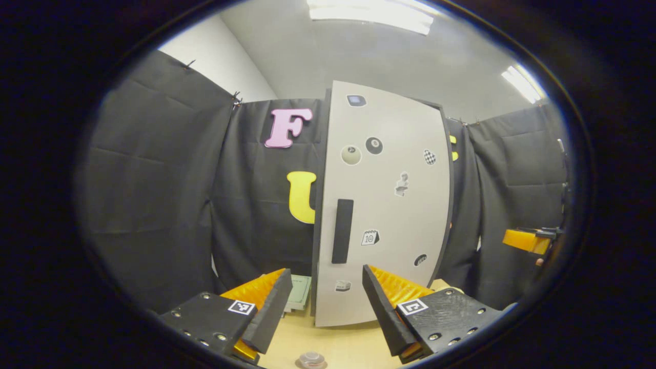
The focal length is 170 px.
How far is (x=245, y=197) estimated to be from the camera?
928 mm

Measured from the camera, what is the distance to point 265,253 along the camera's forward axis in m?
0.900

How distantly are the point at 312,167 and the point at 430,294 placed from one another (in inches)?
36.62

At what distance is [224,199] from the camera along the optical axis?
2.939 feet

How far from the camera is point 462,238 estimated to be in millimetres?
634

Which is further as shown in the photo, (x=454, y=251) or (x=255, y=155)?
(x=255, y=155)

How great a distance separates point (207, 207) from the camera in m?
0.839

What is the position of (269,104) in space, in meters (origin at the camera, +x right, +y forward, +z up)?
(-0.425, 1.017, 0.694)

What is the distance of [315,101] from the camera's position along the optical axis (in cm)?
104.9

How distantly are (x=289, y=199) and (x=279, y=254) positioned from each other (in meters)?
0.399

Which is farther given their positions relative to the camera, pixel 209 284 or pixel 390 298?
pixel 209 284

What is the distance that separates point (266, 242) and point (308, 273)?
13.32 inches

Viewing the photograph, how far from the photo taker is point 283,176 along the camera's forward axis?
954 mm

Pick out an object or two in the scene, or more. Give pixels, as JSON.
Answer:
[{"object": "black vertical handle", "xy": [342, 230]}, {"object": "wooden table", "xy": [348, 346]}, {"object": "grey door", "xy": [394, 214]}, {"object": "clear bottle", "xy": [310, 360]}]

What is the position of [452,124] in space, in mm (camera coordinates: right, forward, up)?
(777, 718, 439)

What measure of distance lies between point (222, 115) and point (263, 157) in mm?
567

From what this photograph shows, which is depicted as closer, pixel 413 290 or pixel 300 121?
pixel 413 290

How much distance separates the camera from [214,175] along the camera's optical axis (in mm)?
917
